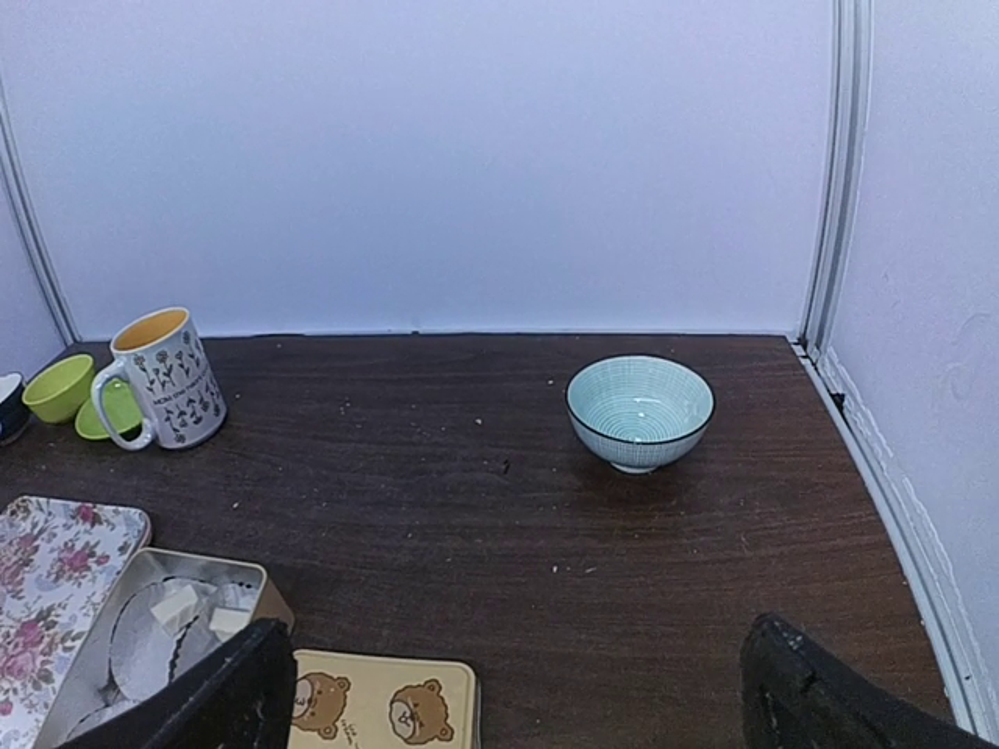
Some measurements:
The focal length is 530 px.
Left or right: which way must the jaws travel to line up with the mug at x=161, y=359? left
The pale blue bowl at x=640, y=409: how far in front of the fingers, along the direction the hand points, in cm? No need to be exact. Digits only. 31
Which way should you move, and how far in each direction, so you point directly at the bear-print lid at x=355, y=701, in cm? No need to be exact. left by 9 / down by 18
How far does the TCP still need to travel forward to reach the level of the mug at x=161, y=359, in cm? No need to be exact. Digits only. 31
